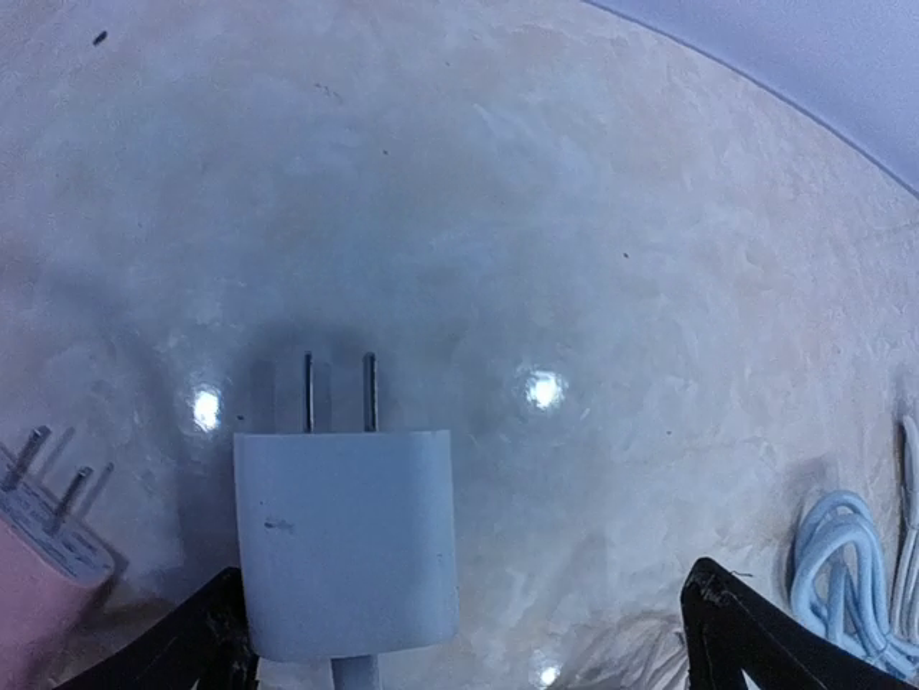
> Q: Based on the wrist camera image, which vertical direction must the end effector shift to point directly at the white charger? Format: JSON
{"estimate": "up"}
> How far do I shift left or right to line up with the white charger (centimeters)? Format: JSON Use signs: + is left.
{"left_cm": 2}
